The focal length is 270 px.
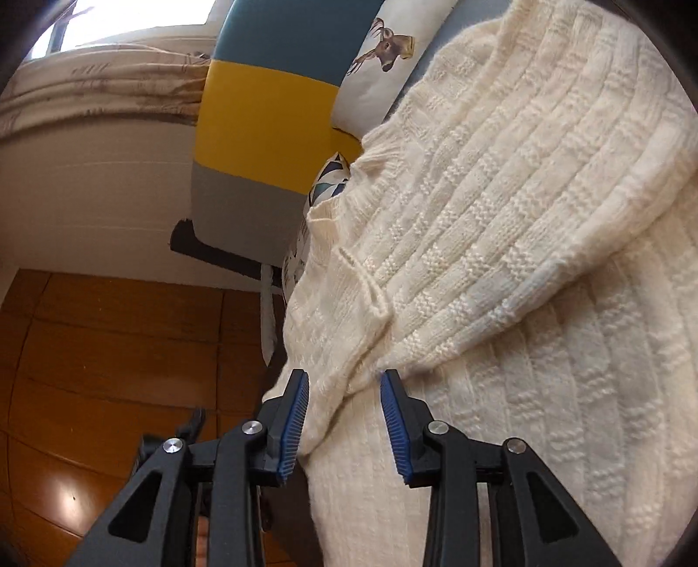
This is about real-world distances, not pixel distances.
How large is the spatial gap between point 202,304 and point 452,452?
1.589m

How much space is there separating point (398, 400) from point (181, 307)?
1.564 meters

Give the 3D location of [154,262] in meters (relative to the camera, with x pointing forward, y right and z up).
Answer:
(1.254, -1.094, 0.227)

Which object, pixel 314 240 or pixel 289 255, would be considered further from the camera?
pixel 289 255

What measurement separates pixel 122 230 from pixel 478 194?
1.587 m

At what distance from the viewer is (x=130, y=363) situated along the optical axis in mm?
1013

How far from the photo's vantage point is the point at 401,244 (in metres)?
0.164

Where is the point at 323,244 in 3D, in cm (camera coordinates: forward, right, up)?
(28.1, -2.2, 6.1)

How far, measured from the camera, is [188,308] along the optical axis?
1.352m

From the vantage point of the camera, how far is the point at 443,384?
127 mm

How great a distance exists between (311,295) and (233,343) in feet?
3.862

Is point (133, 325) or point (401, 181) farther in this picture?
point (133, 325)

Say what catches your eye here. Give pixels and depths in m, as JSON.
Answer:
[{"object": "sweater", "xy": [524, 218], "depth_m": 0.085}]

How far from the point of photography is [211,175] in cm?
77.4

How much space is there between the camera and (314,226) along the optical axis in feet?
0.905

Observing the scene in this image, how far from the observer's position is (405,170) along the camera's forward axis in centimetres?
17.4

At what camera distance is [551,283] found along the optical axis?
0.074 metres

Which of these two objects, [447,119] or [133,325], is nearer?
[447,119]
